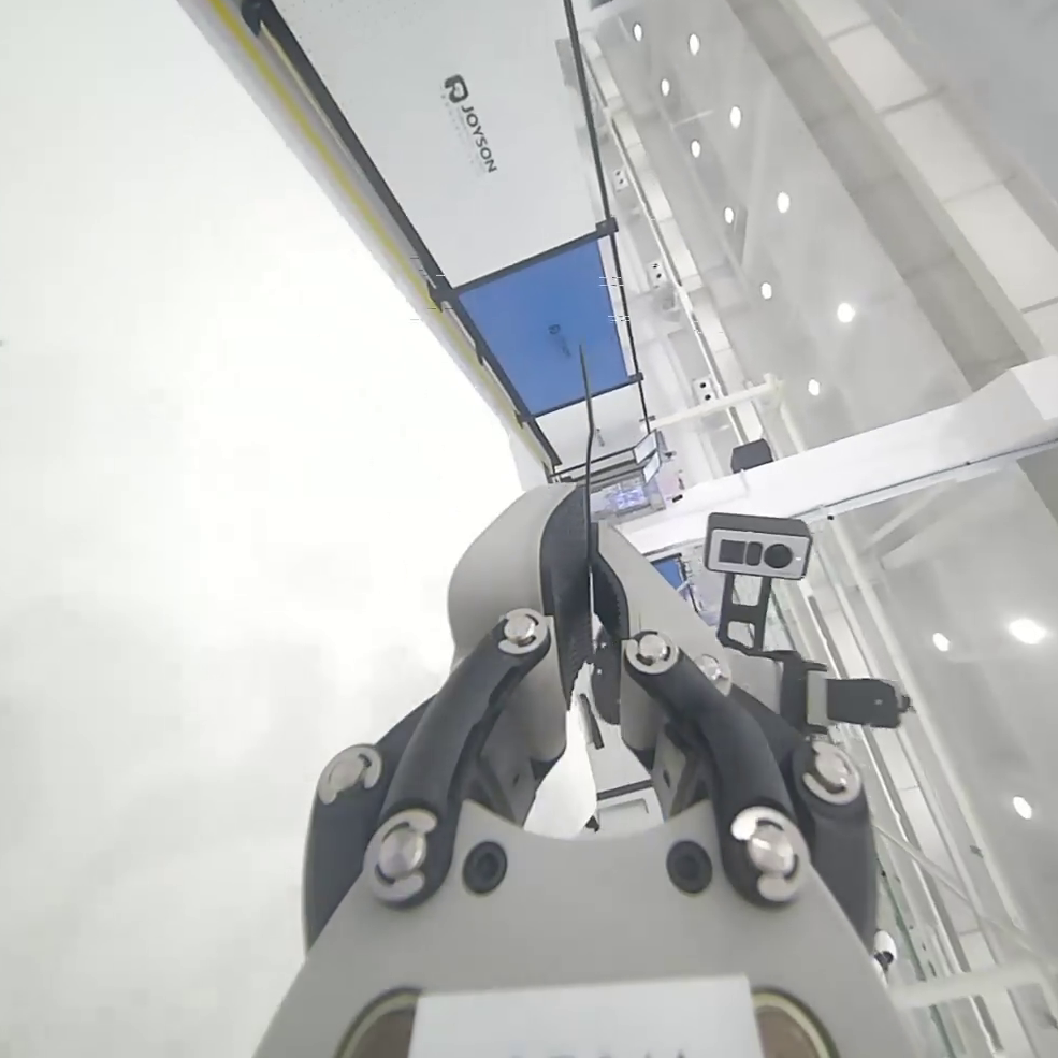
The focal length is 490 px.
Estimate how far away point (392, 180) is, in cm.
202.5
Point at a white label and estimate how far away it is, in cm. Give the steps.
Pixel: (668, 1016)
Edges: (416, 1017), (753, 1017)
Span in the image = 753 - 416 = 337 px
Actual span ~ 3.5 cm
Distance from the camera = focal length * actual span / span in the image = 490 * 3.5 / 337 = 5.1 cm
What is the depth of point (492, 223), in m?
2.269
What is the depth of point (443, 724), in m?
0.075
